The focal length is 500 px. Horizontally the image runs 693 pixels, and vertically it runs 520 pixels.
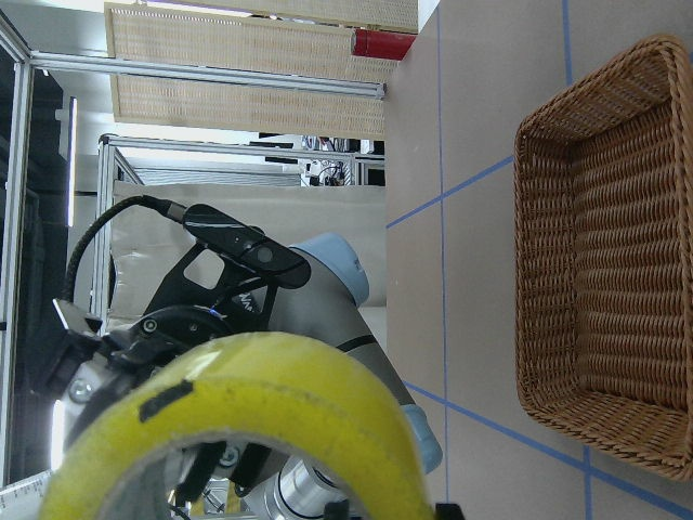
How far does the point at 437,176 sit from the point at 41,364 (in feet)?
2.86

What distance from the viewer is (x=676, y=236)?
442mm

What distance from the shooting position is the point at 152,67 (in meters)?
1.29

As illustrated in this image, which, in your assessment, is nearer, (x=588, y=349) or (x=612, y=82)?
(x=612, y=82)

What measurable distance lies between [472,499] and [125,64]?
127.9cm

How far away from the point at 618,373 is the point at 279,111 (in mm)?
1619

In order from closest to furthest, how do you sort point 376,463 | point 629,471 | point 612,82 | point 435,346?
1. point 376,463
2. point 612,82
3. point 629,471
4. point 435,346

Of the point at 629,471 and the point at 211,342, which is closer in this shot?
the point at 211,342

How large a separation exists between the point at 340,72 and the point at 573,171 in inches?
55.55

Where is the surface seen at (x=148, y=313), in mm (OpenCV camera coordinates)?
(-128, 36, 323)

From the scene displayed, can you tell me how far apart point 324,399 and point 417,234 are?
1.04 m

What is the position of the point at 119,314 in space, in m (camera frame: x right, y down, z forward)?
(-0.802, 0.199, 1.764)

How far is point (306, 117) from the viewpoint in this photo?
6.274 feet

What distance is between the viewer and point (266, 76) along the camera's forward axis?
132.5cm

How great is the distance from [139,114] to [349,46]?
78.8cm

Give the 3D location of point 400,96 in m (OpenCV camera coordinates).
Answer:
(0.137, -0.416, 1.287)

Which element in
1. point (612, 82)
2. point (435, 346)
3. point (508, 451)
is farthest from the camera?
point (435, 346)

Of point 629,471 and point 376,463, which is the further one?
point 629,471

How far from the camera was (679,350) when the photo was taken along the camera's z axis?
1.439 ft

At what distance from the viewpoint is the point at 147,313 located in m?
0.32

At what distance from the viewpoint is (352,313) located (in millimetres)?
446

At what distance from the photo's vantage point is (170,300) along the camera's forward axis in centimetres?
33.0

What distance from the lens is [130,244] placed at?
1795 millimetres
